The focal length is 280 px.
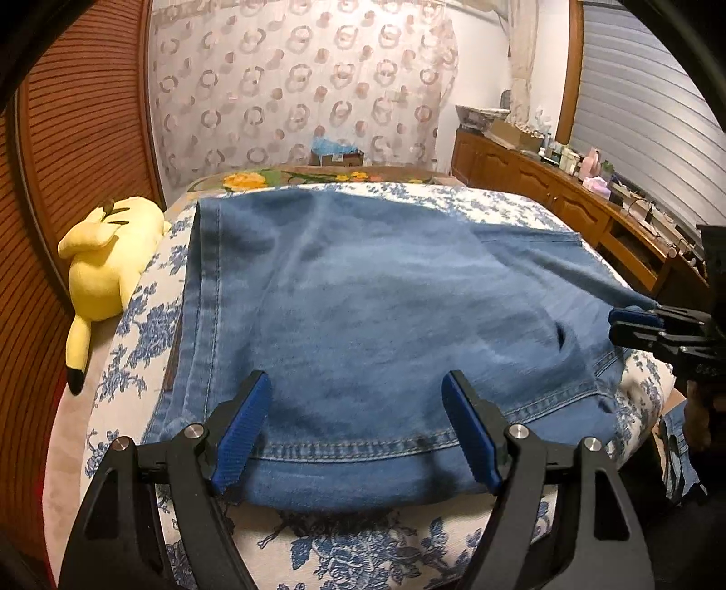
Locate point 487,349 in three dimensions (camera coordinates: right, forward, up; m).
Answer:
(0.081, 0.159, -0.027)

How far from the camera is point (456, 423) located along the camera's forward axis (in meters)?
0.094

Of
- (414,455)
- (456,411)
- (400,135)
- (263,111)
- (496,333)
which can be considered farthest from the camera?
(400,135)

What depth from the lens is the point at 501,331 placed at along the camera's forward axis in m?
0.167

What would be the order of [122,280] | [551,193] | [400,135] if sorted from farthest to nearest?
[400,135], [551,193], [122,280]

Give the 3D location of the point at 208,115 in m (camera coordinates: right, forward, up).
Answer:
(-1.019, 1.402, 1.321)

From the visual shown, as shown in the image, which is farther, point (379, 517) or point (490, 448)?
point (379, 517)

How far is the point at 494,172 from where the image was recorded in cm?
164.2

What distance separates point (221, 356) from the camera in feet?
0.515

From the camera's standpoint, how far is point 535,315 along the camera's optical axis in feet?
0.569

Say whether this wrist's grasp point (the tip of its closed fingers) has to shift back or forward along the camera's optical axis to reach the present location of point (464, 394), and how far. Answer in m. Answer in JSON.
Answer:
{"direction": "back", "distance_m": 0.038}

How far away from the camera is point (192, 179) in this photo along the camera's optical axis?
1.682 meters

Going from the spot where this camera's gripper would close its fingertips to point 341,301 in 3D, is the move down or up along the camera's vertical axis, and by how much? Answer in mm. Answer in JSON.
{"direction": "up", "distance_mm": 38}

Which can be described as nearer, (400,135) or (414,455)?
(414,455)

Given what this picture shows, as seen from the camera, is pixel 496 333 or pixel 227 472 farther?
pixel 496 333

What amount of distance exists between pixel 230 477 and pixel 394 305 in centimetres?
13.6

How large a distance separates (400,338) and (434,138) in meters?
2.286

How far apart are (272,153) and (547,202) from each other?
183.8 cm

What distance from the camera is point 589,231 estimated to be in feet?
3.272

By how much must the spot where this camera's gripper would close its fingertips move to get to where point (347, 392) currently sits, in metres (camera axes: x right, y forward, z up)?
(-0.004, 0.008, -0.009)

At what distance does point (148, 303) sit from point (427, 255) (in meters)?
0.249

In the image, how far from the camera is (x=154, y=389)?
150mm

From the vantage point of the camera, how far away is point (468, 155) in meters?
1.877

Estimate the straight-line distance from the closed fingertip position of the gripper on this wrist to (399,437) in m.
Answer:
0.036

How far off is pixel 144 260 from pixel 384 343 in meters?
0.540

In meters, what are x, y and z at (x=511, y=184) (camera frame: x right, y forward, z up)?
(1.011, 1.510, 0.793)

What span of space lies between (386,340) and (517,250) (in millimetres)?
246
